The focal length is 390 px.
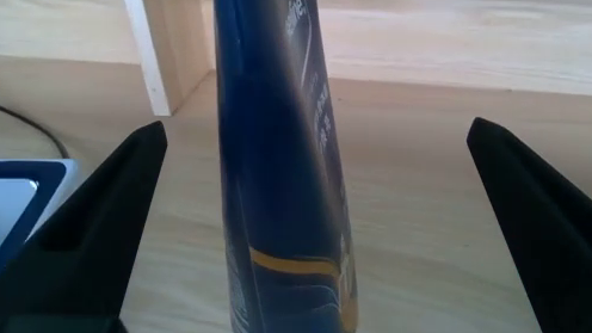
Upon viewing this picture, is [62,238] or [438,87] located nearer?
[62,238]

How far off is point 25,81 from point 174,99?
0.21 meters

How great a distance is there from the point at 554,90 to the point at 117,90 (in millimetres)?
456

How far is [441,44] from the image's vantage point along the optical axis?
0.38 metres

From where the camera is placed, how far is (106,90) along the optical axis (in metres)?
0.42

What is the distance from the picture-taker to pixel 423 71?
400 millimetres

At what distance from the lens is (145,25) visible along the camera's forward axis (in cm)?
33.3

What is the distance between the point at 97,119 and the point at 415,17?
328 mm

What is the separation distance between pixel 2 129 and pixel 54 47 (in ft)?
0.54

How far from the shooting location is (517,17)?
1.160 feet

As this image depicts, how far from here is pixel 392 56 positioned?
397mm

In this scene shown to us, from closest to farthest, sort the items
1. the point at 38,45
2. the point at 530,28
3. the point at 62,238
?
1. the point at 62,238
2. the point at 530,28
3. the point at 38,45

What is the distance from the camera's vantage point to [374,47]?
15.54 inches

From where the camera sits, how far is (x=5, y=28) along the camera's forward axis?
487mm

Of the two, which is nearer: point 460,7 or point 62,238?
point 62,238

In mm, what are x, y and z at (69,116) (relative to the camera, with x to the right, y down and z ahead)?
(-230, -51, 388)

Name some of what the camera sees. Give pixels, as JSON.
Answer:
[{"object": "tube", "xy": [281, 173]}]

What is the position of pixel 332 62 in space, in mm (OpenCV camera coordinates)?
(39, -111, 413)
